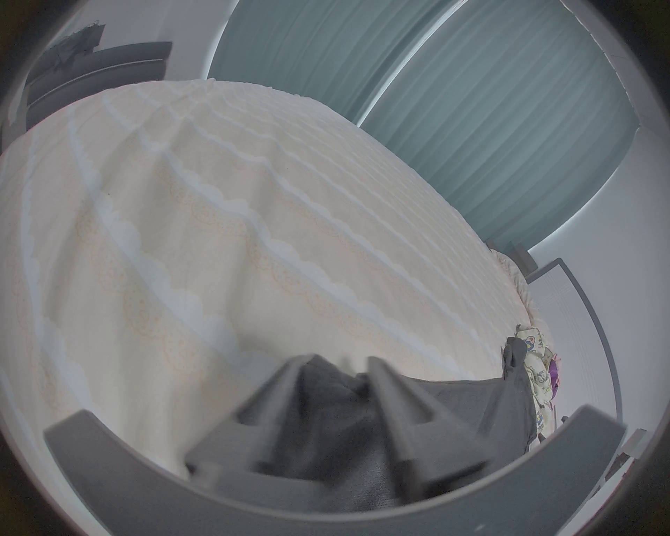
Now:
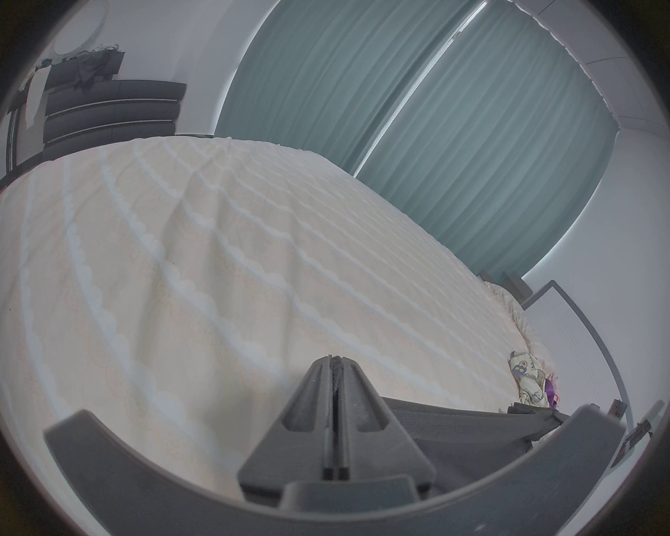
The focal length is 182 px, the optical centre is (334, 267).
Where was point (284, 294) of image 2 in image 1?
[247, 225]
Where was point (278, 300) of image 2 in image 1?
[236, 232]
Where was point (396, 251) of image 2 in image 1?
[404, 199]
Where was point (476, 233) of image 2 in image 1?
[486, 198]
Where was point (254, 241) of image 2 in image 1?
[218, 165]
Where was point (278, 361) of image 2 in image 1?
[221, 321]
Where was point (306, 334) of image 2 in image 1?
[274, 281]
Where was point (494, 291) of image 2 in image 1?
[500, 260]
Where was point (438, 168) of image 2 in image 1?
[450, 124]
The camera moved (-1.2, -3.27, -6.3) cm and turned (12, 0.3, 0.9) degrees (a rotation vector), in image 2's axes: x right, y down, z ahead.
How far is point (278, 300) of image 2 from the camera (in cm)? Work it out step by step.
Same point in image 1: (236, 232)
Lens distortion: too large to triangulate
Estimated depth ~ 18.3 cm
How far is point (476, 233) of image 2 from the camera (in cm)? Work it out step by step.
Same point in image 1: (486, 198)
Lens distortion: too large to triangulate
Estimated depth ~ 123.7 cm
